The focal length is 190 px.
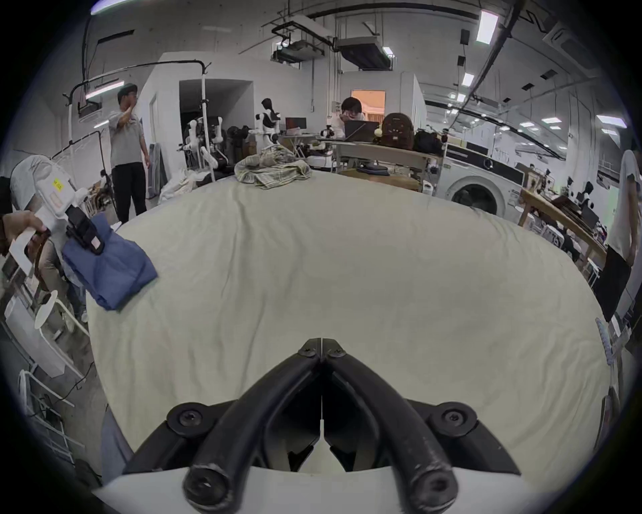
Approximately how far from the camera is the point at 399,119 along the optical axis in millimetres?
997

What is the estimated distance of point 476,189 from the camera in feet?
3.008

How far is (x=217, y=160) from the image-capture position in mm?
2301

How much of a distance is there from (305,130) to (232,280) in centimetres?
592.7

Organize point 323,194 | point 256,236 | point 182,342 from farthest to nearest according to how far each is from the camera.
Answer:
point 323,194 > point 256,236 > point 182,342

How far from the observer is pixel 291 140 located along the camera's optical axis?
3.900 meters

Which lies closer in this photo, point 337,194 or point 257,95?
point 337,194

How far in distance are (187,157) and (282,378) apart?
14.436ft

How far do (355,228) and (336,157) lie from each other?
1421 mm

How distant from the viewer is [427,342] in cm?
20.5

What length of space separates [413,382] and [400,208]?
1.712 feet

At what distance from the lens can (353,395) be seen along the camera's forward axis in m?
0.063

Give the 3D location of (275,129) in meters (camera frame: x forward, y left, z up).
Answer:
(3.126, 0.889, 2.499)

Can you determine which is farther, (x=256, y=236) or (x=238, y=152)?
(x=238, y=152)

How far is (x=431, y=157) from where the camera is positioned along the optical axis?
1014mm

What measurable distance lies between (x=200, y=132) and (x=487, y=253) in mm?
3319

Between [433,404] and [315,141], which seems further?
[315,141]

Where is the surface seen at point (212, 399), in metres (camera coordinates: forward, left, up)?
(0.143, 0.116, -0.151)

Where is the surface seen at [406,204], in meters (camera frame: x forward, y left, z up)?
(0.604, -0.297, 0.182)

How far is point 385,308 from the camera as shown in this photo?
0.827ft

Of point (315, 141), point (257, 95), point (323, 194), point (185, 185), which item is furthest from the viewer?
point (257, 95)

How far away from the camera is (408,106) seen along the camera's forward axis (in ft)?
13.116

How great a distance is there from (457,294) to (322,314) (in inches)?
9.25
